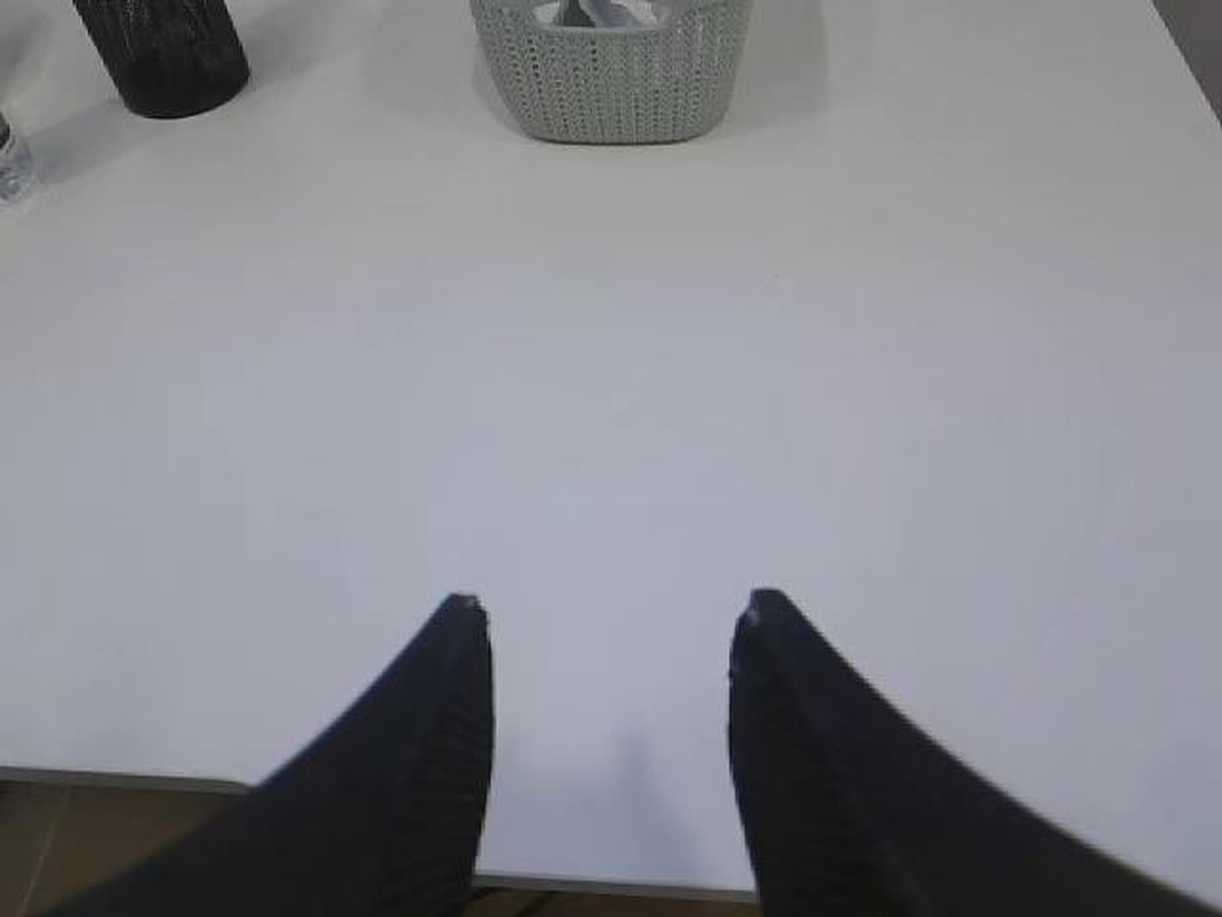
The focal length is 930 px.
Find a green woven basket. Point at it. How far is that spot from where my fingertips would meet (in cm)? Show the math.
Where the fingertips would meet: pixel (605, 618), depth ~ 12.1 cm
Green woven basket: pixel (613, 67), depth ~ 48.3 cm
Forward = object depth - fingertip depth = 48.3 - 12.1 = 36.2 cm
Right of the fingertips ~ 0.1 cm
Down from the fingertips ~ -20.7 cm
Total distance = sqrt(forward**2 + right**2 + down**2) = sqrt(36.2**2 + 0.1**2 + (-20.7)**2) = 41.7 cm
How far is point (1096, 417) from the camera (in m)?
0.40
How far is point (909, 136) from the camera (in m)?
0.52
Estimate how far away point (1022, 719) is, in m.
0.32
